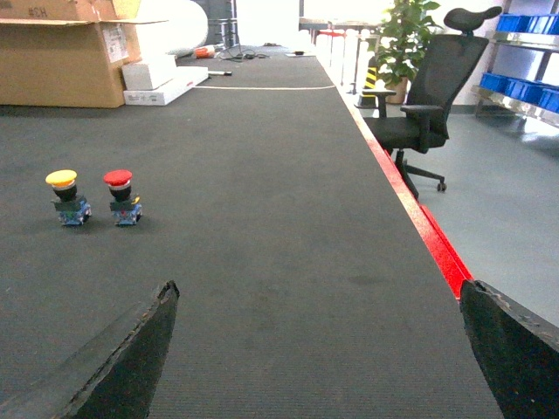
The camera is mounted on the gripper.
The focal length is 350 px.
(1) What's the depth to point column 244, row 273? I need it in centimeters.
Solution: 43.6 centimeters.
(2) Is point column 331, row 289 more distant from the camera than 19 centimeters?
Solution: Yep.
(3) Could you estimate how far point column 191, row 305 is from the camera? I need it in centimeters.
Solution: 38.9 centimeters.
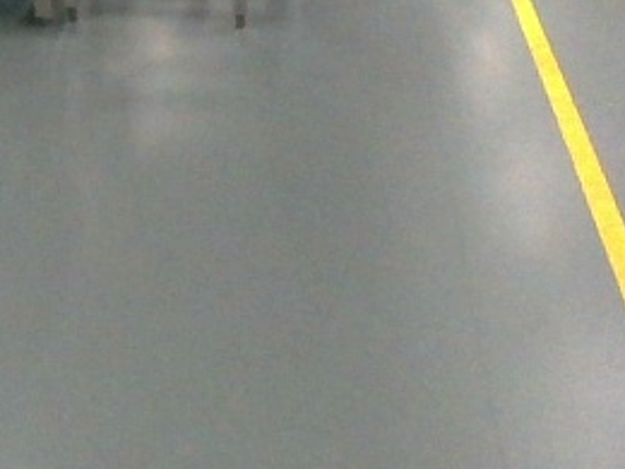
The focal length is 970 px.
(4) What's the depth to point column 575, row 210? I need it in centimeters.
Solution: 194.5 centimeters.
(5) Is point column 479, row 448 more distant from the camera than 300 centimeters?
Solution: Nope.
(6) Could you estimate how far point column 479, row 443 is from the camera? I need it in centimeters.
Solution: 144.1 centimeters.
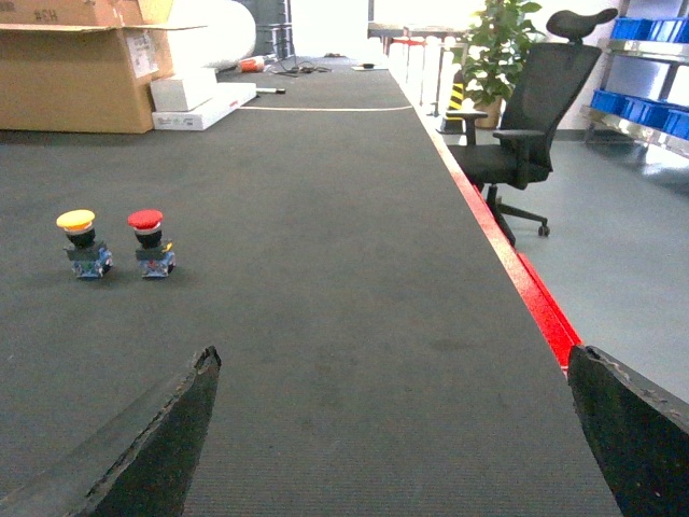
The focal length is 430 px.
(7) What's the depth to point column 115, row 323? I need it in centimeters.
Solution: 45.1 centimeters.
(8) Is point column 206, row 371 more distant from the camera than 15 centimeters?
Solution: Nope.
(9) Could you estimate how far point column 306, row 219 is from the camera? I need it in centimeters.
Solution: 69.1 centimeters.
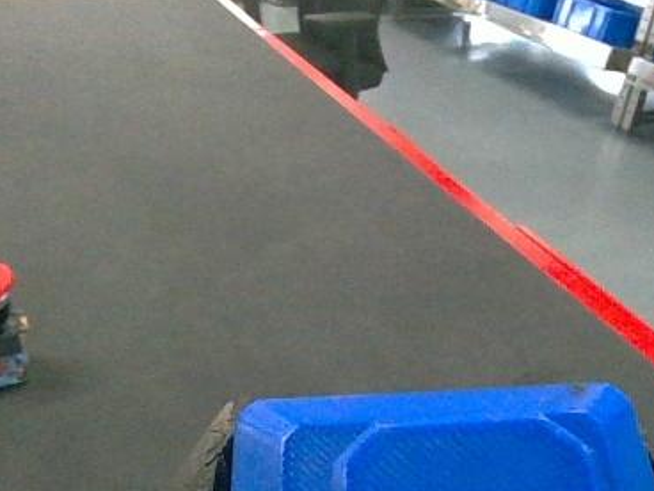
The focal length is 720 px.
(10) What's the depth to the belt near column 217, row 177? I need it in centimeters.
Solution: 75.6 centimeters.
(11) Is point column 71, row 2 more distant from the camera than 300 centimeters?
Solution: Nope.
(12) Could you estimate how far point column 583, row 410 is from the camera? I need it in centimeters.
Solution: 7.7 centimeters.
